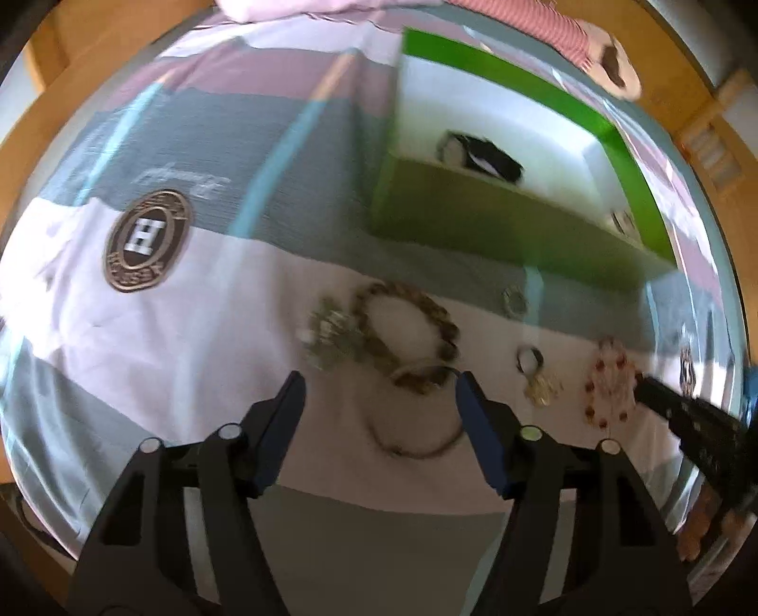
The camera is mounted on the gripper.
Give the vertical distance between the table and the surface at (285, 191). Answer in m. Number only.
0.000
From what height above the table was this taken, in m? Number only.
0.155
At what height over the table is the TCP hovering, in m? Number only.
0.022
